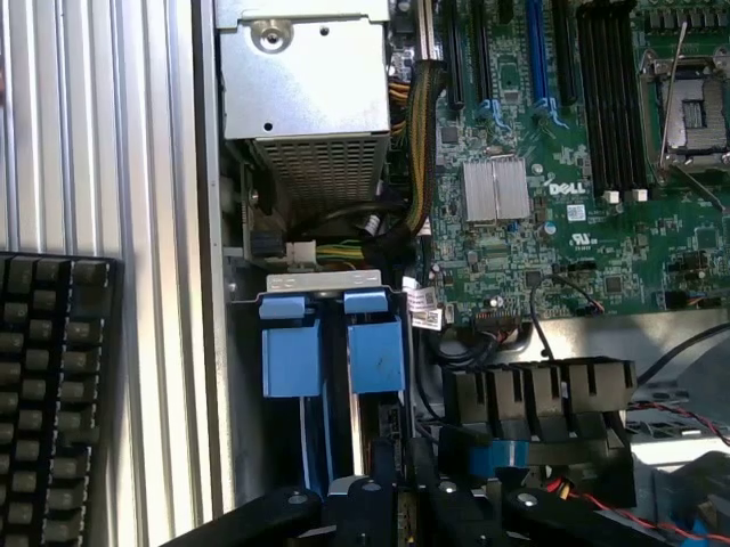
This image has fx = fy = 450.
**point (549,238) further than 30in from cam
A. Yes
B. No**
B

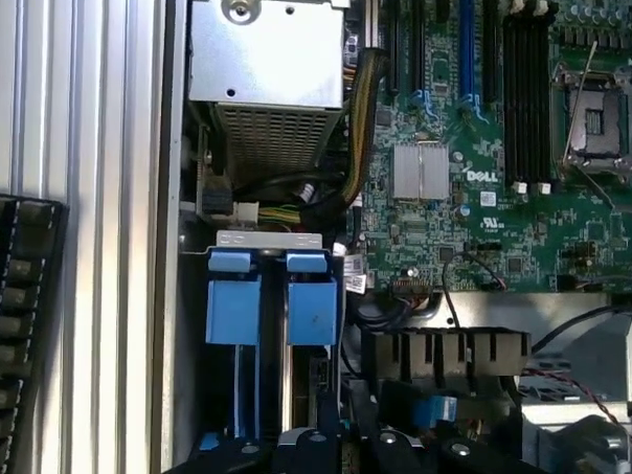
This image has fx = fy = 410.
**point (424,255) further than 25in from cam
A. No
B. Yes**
A

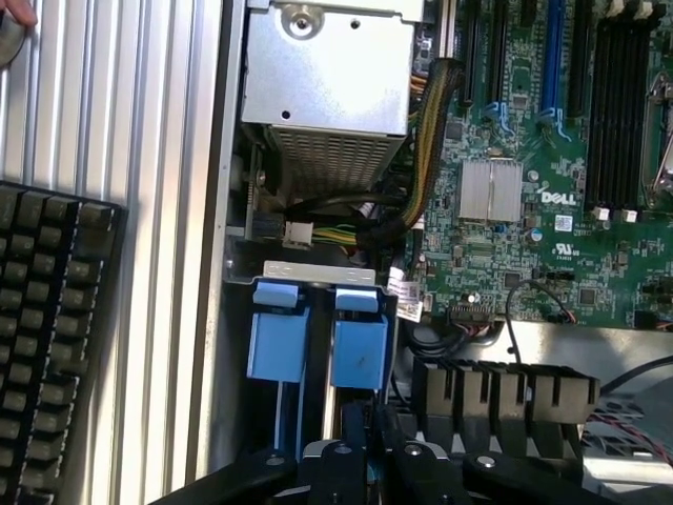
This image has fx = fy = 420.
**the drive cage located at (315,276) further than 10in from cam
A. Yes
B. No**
B

